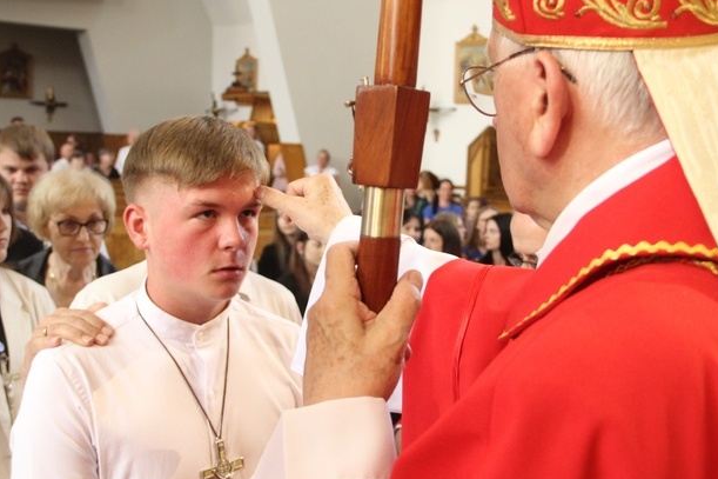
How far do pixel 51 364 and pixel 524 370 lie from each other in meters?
1.18

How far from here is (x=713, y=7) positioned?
1.19 meters

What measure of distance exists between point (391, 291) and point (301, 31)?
10.4 metres

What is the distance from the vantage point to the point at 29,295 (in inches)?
137

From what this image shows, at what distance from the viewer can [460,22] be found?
14.9 metres

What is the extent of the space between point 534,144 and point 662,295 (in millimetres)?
304

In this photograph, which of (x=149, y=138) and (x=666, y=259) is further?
(x=149, y=138)

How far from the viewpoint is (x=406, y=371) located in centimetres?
174

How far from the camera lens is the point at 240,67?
18.8 m

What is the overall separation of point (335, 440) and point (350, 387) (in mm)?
83

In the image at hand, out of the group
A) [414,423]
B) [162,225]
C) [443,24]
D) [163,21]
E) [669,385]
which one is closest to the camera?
[669,385]

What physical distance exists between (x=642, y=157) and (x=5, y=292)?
288 centimetres

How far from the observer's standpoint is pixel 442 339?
5.44 feet

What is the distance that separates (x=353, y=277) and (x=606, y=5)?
556 mm

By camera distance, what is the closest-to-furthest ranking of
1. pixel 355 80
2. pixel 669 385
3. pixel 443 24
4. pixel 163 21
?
pixel 669 385
pixel 355 80
pixel 443 24
pixel 163 21

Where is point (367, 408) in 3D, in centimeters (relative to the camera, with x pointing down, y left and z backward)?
(26, -1, -130)

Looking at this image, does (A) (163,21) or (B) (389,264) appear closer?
(B) (389,264)

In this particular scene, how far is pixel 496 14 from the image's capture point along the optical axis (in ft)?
4.42

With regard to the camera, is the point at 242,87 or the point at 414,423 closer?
the point at 414,423

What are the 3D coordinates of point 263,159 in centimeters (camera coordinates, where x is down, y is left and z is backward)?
(-20, 24, -216)

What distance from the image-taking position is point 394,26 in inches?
52.9

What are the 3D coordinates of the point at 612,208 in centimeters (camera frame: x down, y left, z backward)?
(-4, -35, -117)

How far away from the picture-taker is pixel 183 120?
210 centimetres
